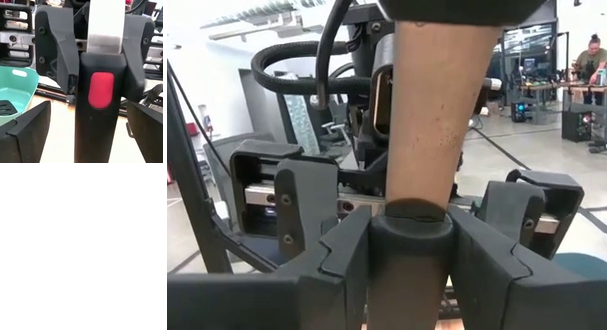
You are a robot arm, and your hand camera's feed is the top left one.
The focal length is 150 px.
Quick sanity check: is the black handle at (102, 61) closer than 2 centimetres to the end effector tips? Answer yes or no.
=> No
